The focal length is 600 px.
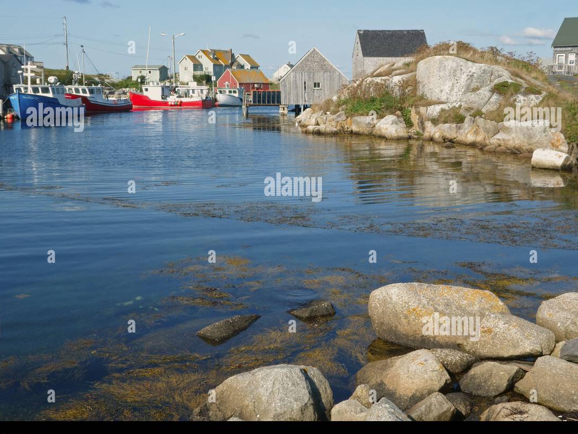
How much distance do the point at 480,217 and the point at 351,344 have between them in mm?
8663

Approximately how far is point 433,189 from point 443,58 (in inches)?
888

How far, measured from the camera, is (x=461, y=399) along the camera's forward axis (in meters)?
6.79

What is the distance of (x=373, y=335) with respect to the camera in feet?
28.2

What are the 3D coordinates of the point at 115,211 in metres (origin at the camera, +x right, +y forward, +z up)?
(-4.70, 16.45, 0.15)

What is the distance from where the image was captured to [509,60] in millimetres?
42160

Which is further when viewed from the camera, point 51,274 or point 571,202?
point 571,202

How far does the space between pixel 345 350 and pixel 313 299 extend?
5.98 ft

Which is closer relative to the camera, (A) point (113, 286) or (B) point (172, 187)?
(A) point (113, 286)

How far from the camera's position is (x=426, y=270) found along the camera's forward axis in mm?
11272

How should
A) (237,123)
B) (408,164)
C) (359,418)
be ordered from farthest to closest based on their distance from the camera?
(237,123) > (408,164) > (359,418)

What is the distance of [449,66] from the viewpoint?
3930 centimetres

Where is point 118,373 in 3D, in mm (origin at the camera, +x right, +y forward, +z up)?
(-2085, 7408, -1909)

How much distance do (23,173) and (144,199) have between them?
27.9 ft

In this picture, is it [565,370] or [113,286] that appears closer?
[565,370]

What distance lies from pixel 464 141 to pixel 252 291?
27.9m

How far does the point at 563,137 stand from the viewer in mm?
27561

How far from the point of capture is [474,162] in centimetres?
2758

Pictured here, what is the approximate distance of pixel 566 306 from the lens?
839 cm

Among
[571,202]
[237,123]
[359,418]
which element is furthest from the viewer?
[237,123]

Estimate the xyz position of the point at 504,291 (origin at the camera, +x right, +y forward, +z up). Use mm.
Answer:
(3616, 10134, -1250)

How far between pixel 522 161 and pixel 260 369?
24.8m

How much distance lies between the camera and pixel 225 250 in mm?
12554
